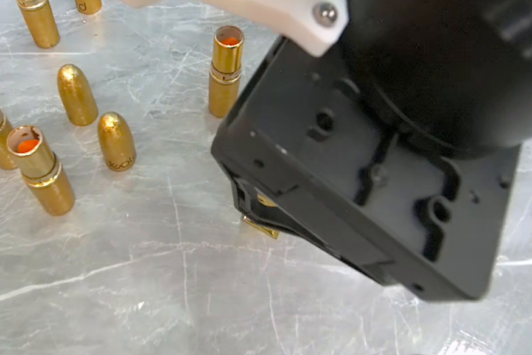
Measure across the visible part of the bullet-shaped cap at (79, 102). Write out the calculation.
Actual span ≈ 3.9 cm
Edges: (65, 65), (87, 124)
Span in the image = √((87 - 65)² + (124 - 65)²) = 63 px
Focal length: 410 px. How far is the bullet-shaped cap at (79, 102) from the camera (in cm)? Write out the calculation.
Depth = focal length × actual span / span in the image = 410 × 3.9 / 63 = 25.4 cm
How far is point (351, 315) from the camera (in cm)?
20.9
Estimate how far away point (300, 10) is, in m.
0.098
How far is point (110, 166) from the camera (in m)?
0.243
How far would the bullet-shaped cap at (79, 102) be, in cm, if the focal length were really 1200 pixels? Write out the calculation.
Depth = focal length × actual span / span in the image = 1200 × 3.9 / 63 = 74.3 cm
